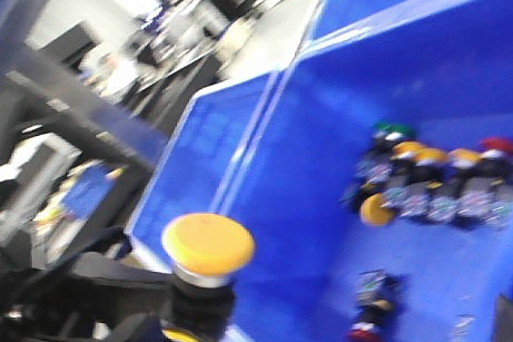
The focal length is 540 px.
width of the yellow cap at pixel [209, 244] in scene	0.04 meters
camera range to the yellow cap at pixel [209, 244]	0.25 meters
